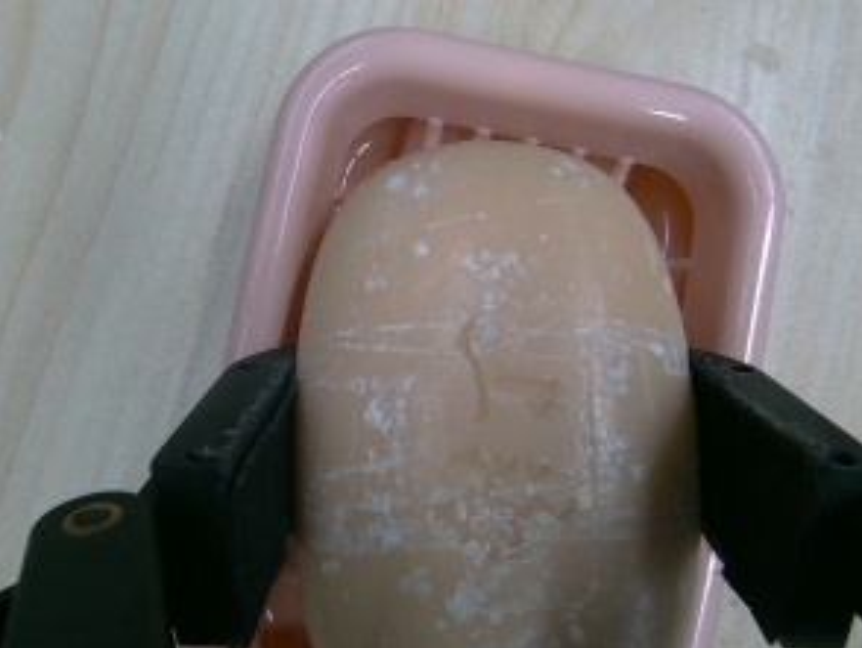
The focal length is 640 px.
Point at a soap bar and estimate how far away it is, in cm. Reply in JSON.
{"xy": [496, 514], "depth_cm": 7.2}
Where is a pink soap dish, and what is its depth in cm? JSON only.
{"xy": [403, 92], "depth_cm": 10.8}
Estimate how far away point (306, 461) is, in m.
0.081
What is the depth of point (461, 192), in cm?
8.3
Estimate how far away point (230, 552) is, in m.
0.067
